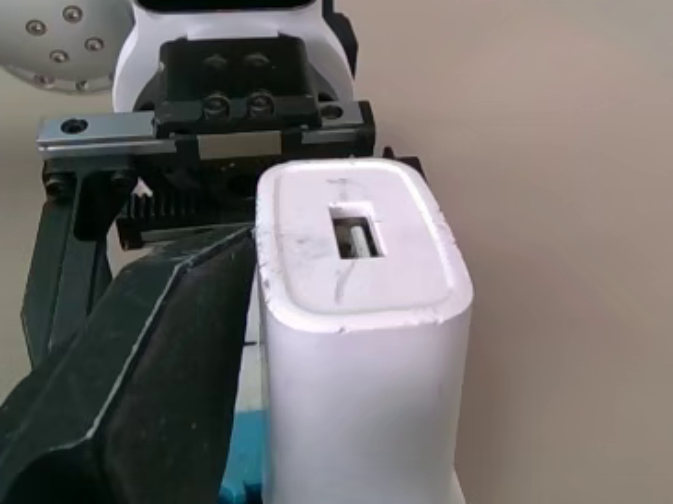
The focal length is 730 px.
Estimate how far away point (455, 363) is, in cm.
8.1
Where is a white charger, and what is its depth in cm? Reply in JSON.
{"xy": [361, 265], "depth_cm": 8.4}
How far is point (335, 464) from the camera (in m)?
0.079
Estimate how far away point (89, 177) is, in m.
0.162
